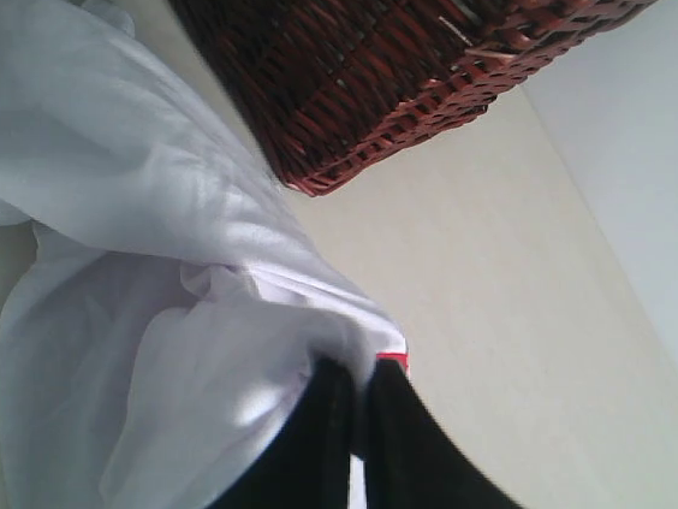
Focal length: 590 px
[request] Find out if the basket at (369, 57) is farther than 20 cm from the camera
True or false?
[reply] true
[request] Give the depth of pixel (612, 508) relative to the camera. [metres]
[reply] roughly 0.505 m
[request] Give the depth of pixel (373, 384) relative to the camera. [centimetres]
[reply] roughly 10.4 cm
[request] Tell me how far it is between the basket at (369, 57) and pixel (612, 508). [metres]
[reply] roughly 0.429 m
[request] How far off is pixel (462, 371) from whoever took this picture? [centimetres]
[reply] roughly 47.8 cm
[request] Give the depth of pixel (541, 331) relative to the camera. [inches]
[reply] roughly 21.0 in
